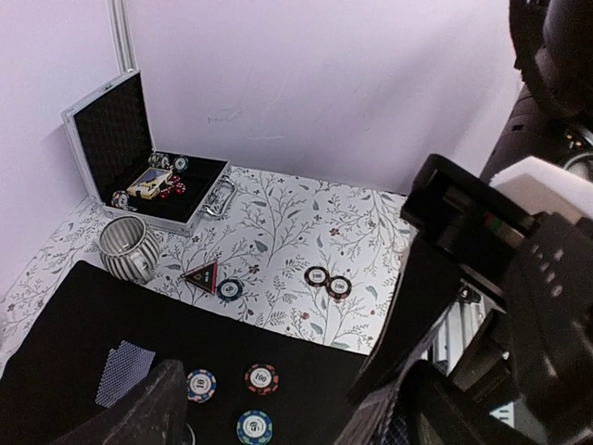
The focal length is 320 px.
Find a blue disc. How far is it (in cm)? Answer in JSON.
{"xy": [229, 289], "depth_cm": 47.0}
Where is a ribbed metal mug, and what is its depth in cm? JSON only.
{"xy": [124, 240], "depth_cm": 47.6}
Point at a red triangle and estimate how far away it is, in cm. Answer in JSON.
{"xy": [202, 277], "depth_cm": 48.3}
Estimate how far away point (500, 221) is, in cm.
8.9
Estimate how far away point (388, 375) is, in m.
0.097
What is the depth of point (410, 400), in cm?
8.6
